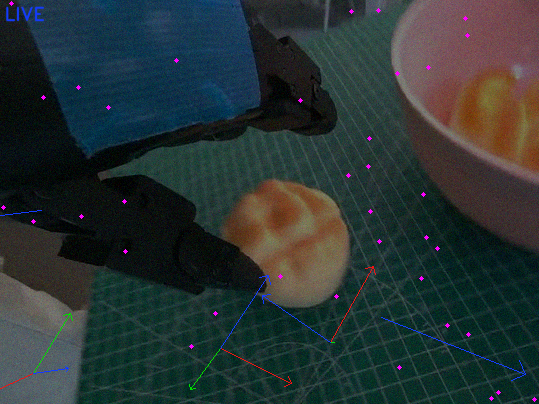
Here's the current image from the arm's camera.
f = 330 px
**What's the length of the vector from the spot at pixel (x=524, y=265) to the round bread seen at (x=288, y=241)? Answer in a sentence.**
Taking depth into account, the spot at pixel (x=524, y=265) and the round bread seen at (x=288, y=241) are 132 mm apart.

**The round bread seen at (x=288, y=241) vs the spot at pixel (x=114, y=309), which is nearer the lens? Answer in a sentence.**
Of the round bread seen at (x=288, y=241) and the spot at pixel (x=114, y=309), nearest the camera position is the round bread seen at (x=288, y=241).

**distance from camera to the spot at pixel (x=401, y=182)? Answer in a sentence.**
Measured from the camera, the spot at pixel (x=401, y=182) is 231 mm away.

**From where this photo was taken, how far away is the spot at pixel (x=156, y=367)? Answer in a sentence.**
The range from the camera to the spot at pixel (x=156, y=367) is 195 mm.

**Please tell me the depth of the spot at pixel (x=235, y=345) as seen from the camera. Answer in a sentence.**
Seen from the camera, the spot at pixel (x=235, y=345) lies at a depth of 191 mm.

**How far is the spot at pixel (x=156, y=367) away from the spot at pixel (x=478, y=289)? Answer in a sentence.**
The vector from the spot at pixel (x=156, y=367) to the spot at pixel (x=478, y=289) has a length of 189 mm.

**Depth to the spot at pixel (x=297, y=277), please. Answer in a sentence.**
In camera coordinates, the spot at pixel (x=297, y=277) has a depth of 164 mm.

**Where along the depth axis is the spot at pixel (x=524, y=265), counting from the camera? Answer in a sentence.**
The distance from the camera to the spot at pixel (x=524, y=265) is 180 mm.

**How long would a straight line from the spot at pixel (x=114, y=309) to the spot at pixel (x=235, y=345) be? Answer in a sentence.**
The 3D distance between the spot at pixel (x=114, y=309) and the spot at pixel (x=235, y=345) comes to 93 mm.

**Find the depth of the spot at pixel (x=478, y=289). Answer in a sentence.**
Looking through the camera, the spot at pixel (x=478, y=289) is about 178 mm away.

